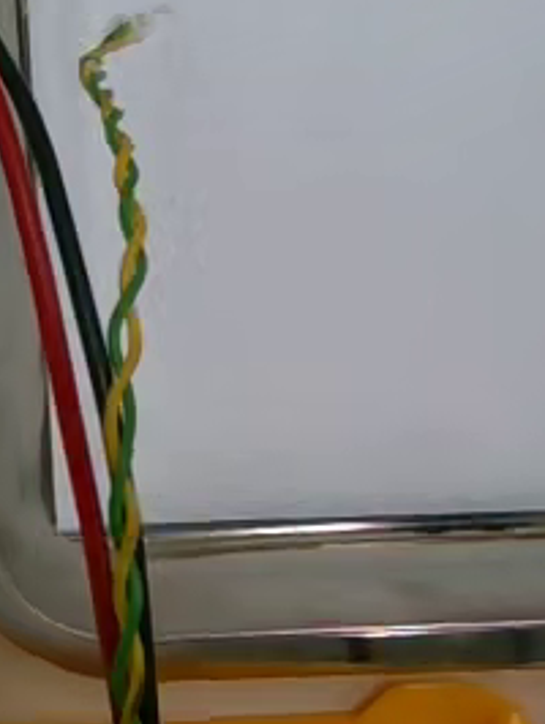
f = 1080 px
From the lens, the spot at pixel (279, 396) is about 0.252 m away.
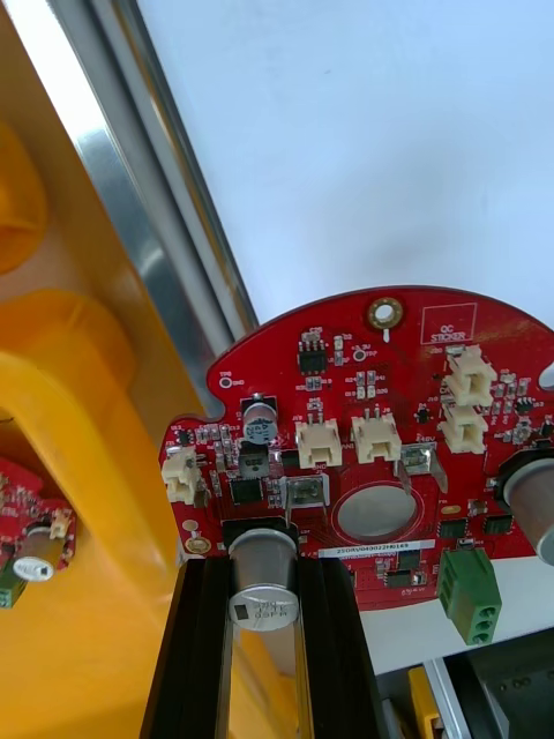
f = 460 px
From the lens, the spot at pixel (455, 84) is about 0.140 m away.
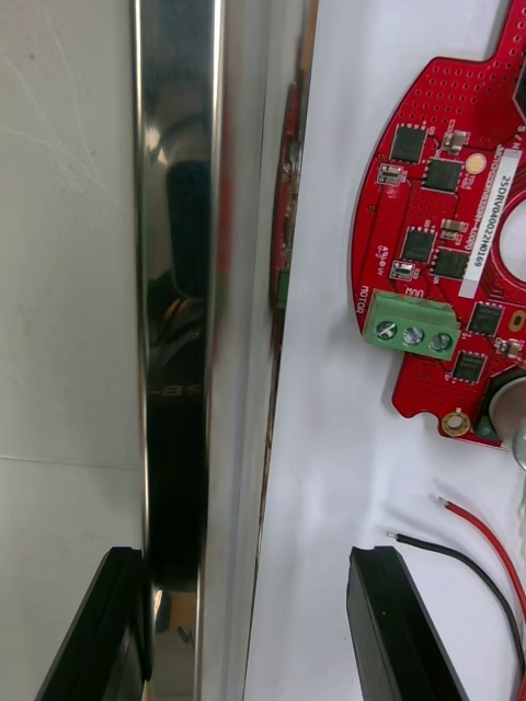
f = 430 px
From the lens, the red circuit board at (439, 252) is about 0.085 m away.
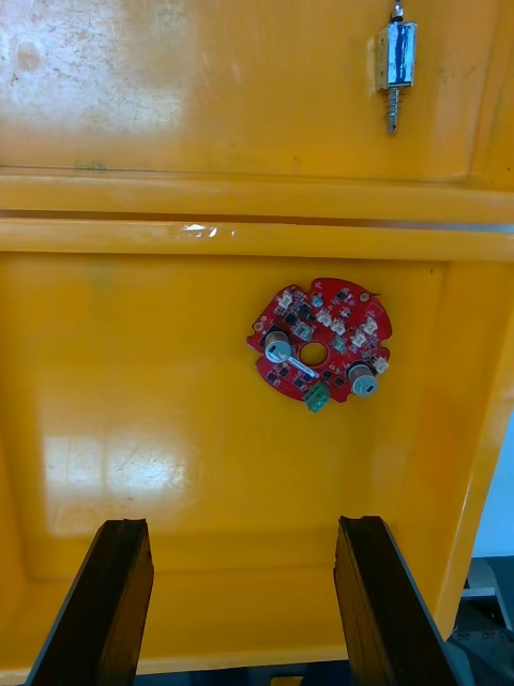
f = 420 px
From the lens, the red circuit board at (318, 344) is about 0.283 m away.
